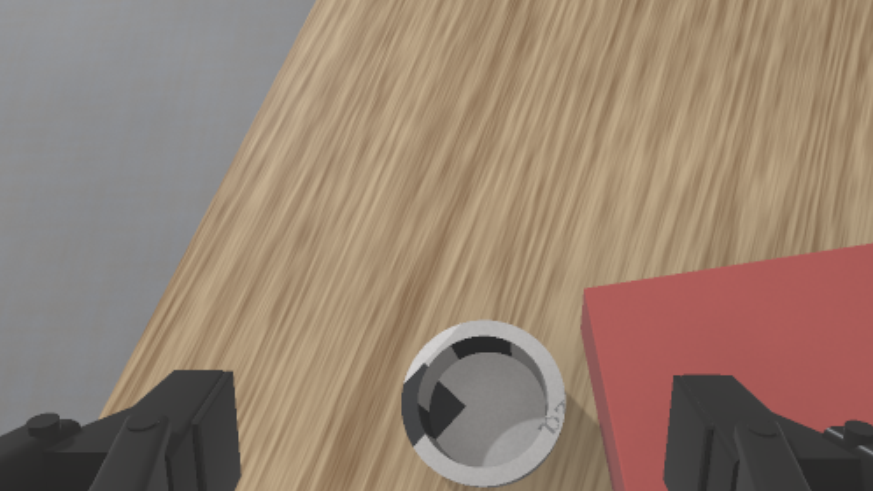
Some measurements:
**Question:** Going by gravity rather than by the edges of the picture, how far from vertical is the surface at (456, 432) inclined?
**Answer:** 90 deg

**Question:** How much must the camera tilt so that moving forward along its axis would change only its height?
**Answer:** 25 deg

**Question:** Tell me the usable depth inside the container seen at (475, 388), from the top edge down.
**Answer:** 12 mm

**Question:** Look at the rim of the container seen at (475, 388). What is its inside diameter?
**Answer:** 31 mm

